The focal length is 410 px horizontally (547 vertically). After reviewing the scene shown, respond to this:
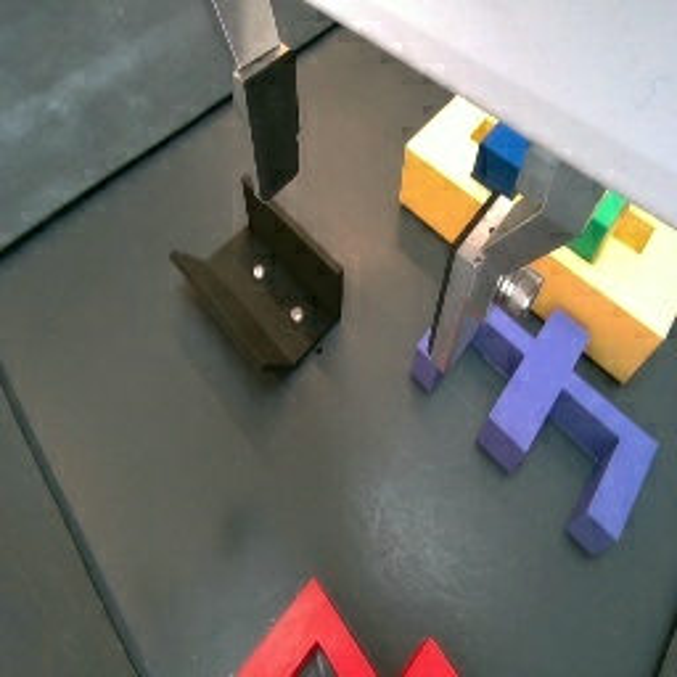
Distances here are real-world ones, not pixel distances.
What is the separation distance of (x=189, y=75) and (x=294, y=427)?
1.101 feet

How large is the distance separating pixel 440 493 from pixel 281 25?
1.506 ft

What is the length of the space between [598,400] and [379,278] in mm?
185

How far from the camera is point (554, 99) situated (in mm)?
52

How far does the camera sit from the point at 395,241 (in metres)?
0.395

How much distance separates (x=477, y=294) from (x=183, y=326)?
300 millimetres

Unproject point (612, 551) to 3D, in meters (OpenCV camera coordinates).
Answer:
(0.190, 0.109, 0.277)

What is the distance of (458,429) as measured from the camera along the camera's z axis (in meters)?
0.315

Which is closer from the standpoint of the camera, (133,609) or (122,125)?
(133,609)

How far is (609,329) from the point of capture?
1.017 feet

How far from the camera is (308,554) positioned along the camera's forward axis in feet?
0.910

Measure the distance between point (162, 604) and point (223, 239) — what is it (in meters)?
0.241

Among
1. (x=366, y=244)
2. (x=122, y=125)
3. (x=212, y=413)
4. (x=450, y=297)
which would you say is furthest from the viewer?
(x=122, y=125)

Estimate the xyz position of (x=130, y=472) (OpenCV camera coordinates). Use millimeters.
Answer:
(-147, 74, 301)

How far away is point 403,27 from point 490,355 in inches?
11.77

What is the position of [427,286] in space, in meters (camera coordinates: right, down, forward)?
(0.087, -0.034, 0.372)

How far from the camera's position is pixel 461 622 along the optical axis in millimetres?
259

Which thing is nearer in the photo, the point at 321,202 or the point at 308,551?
the point at 308,551

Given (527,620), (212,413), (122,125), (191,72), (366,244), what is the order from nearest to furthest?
(527,620), (212,413), (366,244), (122,125), (191,72)

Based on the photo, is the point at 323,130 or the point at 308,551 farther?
the point at 323,130

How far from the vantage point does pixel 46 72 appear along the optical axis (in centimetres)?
39.8

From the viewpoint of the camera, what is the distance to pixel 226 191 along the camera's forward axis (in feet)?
1.397

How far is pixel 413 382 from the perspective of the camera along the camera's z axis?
1.090 feet
